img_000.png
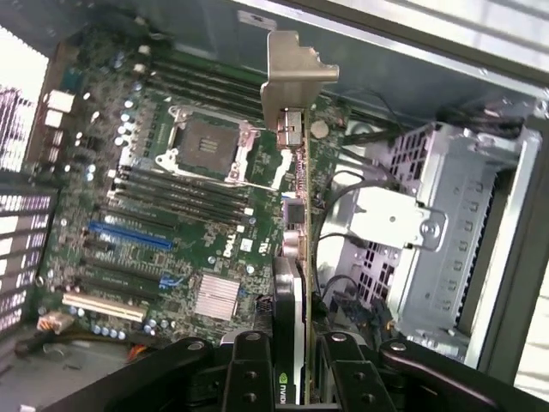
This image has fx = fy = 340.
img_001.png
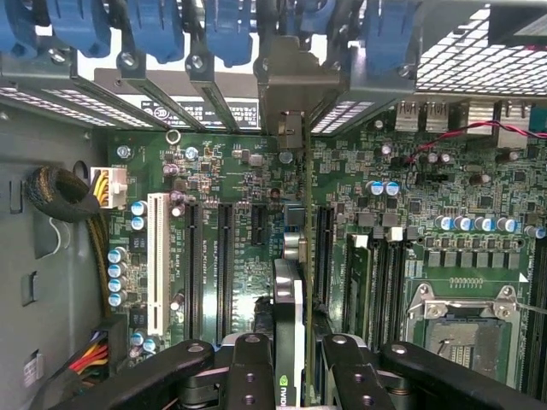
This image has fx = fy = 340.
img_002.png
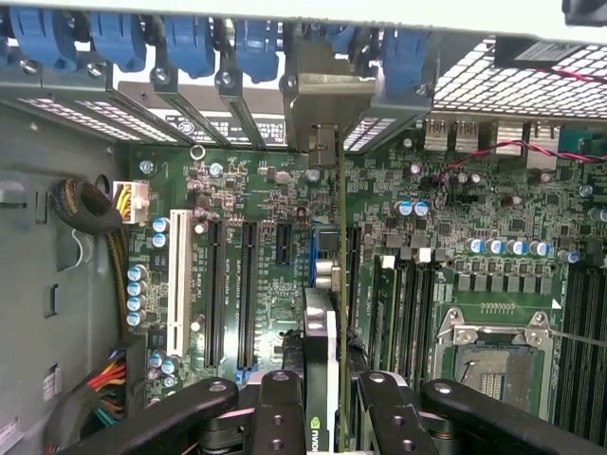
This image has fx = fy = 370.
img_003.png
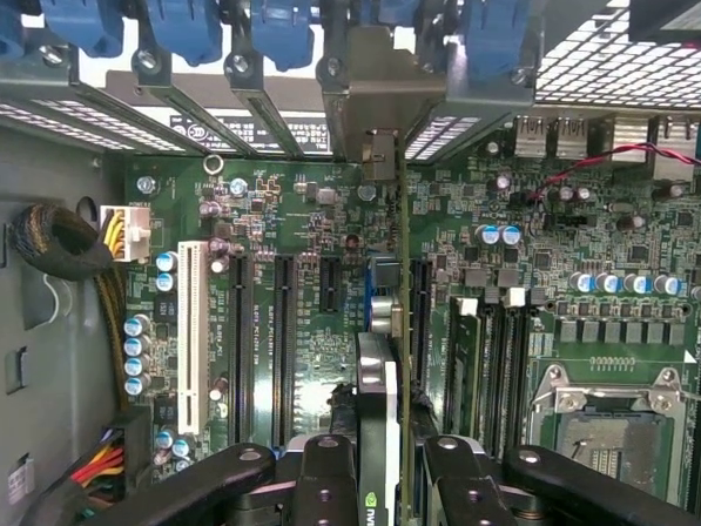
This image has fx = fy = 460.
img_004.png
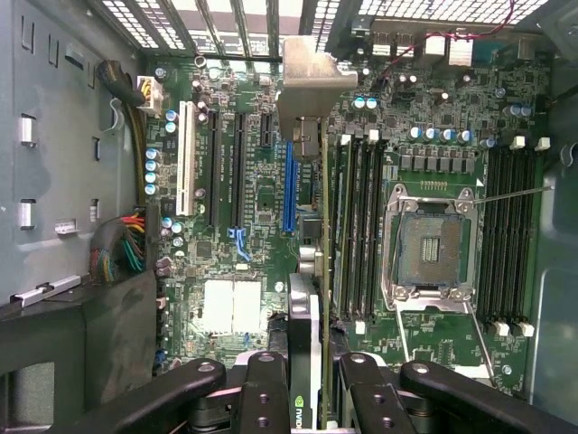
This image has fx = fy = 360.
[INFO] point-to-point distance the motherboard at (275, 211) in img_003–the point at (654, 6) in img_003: 16.1 cm
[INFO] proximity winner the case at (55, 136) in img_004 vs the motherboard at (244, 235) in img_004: the case
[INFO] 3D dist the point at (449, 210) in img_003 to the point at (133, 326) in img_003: 15.3 cm
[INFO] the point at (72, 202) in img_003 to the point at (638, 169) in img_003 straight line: 23.4 cm
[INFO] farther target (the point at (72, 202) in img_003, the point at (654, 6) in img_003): the point at (72, 202) in img_003
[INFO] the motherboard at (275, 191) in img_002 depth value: 22.7 cm
